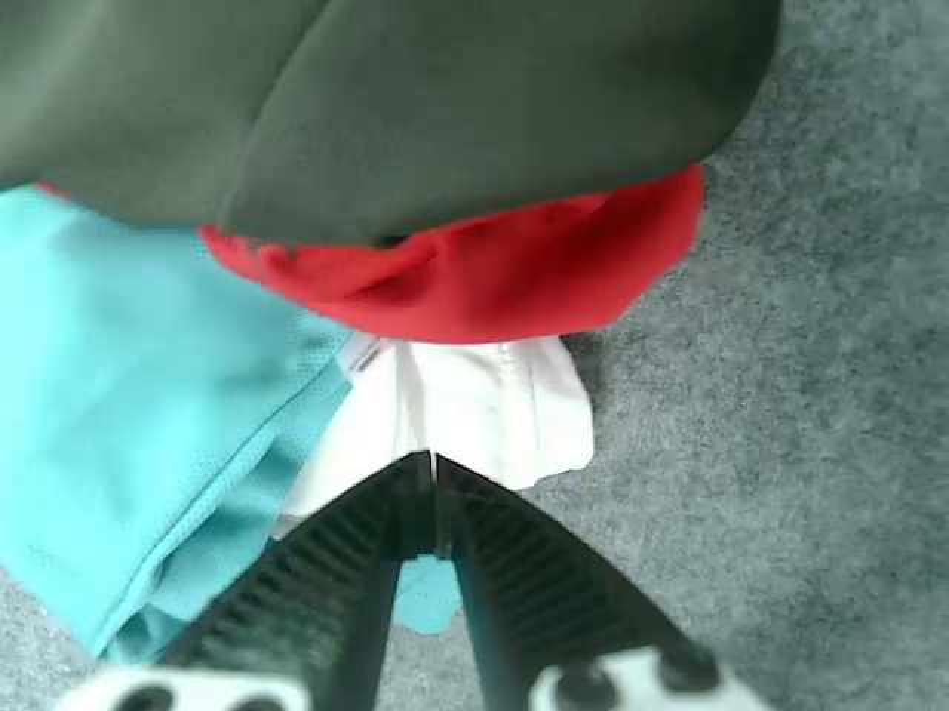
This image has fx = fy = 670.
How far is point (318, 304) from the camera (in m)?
0.153
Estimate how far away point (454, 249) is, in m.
0.147
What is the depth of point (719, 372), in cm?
22.5
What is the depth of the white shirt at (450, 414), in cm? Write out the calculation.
Physical size ≈ 7.7 cm
Opposite edges: (326, 431), (586, 396)
Size in the image = √((586 - 326)² + (431 - 396)²) = 262 px
Depth = focal length × physical size / size in the image = 670 × 7.7 / 262 = 19.7 cm
